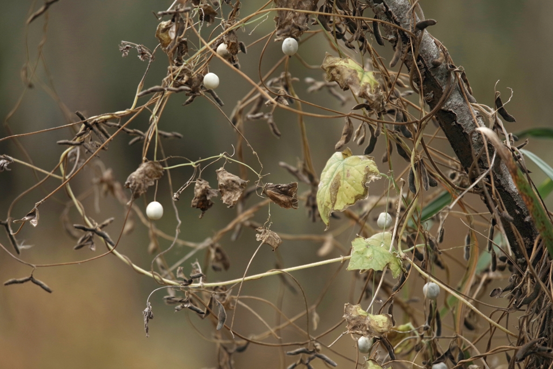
<question>What's the overall length of the withered leaf at column 354, row 80, in cm? Leave out the unit.</question>
<answer>5.0</answer>
<question>Before I pick it up, is the yellow-green leaf at column 344, row 182 wider than 6 cm? True or false?</question>
<answer>False.</answer>
<question>What distance is the withered leaf at column 354, row 80 from the camera at, in cm? Leave out the unit.</question>
<answer>36.5</answer>
<question>Straight-line distance, the withered leaf at column 354, row 80 to the yellow-green leaf at column 344, row 182, in cm? Leave out the unit.</question>
<answer>7.2</answer>
